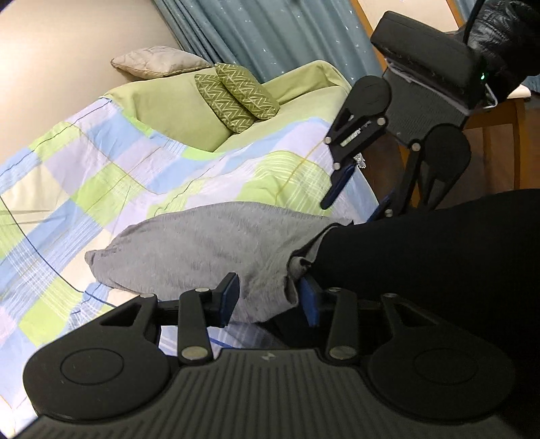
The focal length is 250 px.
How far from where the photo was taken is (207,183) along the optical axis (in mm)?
483

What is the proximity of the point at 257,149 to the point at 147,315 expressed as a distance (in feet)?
1.470

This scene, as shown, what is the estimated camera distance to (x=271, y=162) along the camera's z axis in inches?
15.09

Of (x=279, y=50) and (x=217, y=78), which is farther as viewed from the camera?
(x=279, y=50)

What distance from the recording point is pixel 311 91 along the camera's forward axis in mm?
1311

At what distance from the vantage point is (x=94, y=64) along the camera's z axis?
0.901 metres

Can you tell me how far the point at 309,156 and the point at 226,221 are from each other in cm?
20.3

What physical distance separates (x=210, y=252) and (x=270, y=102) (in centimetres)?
105.8

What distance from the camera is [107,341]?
0.057 m

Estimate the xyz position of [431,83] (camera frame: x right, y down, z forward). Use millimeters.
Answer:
(110, -95, 127)

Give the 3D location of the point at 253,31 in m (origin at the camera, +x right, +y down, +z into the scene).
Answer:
(-0.113, -1.276, 1.334)

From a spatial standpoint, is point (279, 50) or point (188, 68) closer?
point (188, 68)

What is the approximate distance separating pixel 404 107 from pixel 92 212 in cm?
70.0

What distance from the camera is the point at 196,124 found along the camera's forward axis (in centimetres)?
100.1

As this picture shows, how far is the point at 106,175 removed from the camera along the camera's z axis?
2.000ft

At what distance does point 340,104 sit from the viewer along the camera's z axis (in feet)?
3.094

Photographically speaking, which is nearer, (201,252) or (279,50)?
(201,252)

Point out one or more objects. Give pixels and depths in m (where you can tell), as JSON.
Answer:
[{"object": "checked bedspread", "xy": [101, 176], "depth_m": 0.599}, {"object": "dark-clad leg", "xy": [431, 243]}, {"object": "grey garment", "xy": [209, 246], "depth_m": 0.247}]
